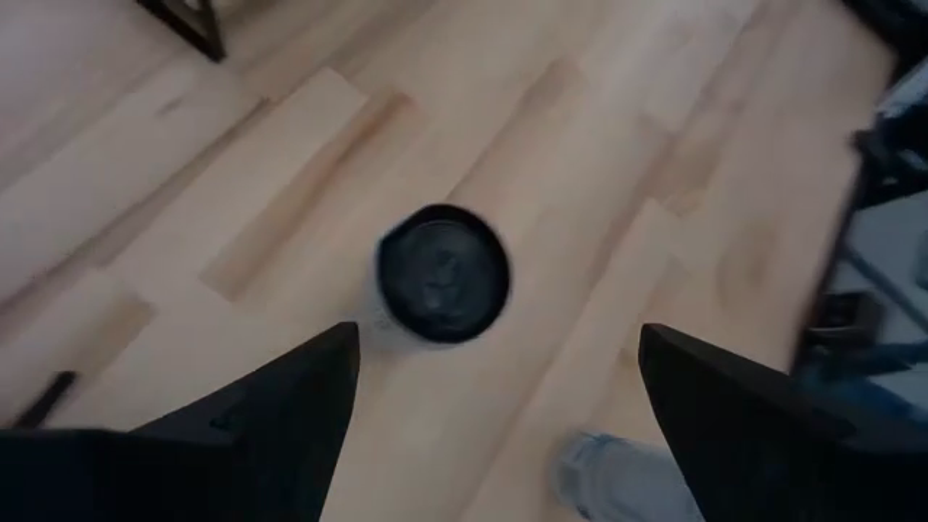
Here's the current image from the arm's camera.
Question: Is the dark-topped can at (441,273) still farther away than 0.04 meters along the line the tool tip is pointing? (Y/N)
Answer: Y

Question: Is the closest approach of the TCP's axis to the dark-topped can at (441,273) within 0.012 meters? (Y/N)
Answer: N

